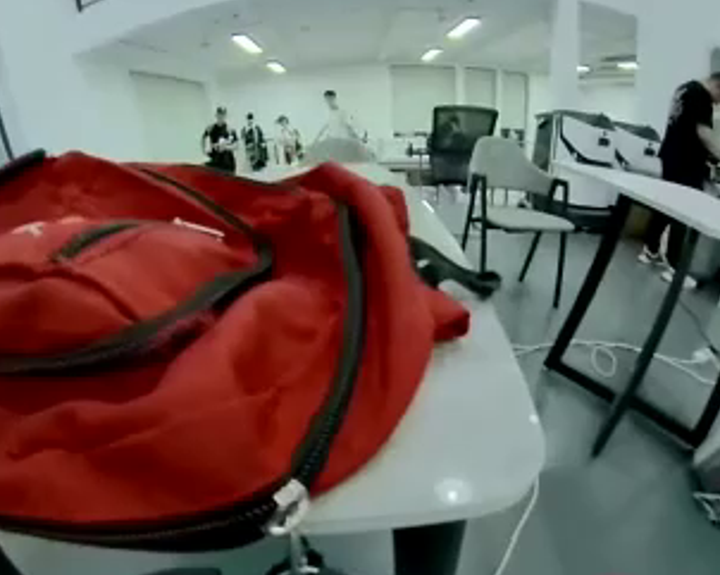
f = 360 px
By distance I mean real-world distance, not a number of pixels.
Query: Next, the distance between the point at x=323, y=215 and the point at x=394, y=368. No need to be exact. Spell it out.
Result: one hundred forty-one millimetres
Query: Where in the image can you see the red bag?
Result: x=101, y=361
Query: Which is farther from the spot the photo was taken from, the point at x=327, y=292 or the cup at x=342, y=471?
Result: no cup visible
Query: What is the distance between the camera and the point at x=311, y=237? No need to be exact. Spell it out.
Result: two hundred fifty-eight millimetres
